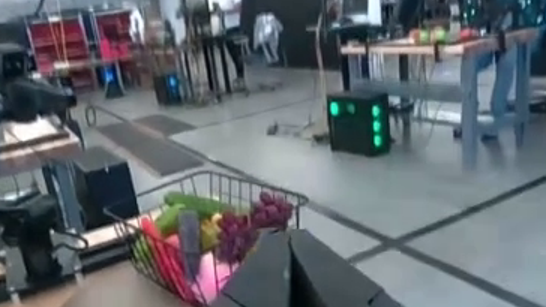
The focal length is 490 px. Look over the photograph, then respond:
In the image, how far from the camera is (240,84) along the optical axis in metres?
6.14

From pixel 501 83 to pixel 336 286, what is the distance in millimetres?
4134

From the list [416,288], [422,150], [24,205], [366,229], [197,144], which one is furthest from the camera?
[197,144]

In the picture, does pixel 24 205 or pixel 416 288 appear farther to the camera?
pixel 416 288

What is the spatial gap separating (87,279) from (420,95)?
10.885ft

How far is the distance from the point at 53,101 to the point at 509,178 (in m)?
3.14

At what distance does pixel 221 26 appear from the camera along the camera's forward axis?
19.284 feet

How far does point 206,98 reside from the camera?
6.09 meters

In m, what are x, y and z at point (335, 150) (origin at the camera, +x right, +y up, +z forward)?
(0.539, 0.021, 4.363)

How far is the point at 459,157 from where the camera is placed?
3.76 meters

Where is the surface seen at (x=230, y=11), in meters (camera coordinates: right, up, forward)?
(-0.528, 1.704, 5.853)

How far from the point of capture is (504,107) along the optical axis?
389.8 cm

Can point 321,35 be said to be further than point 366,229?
Yes

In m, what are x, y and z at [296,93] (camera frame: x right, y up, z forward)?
(0.272, 0.742, 6.127)

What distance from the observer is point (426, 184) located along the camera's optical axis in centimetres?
332.9

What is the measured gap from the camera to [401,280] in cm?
224.8

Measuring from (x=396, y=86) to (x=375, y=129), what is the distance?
1.252 ft

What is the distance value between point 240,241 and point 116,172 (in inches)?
84.13

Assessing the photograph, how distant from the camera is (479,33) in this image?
3.53 m

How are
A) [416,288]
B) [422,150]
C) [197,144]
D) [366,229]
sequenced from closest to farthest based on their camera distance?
[416,288] → [366,229] → [422,150] → [197,144]

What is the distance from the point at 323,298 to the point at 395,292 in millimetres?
2234

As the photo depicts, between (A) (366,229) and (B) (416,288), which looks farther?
(A) (366,229)

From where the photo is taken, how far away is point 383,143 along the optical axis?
13.513ft
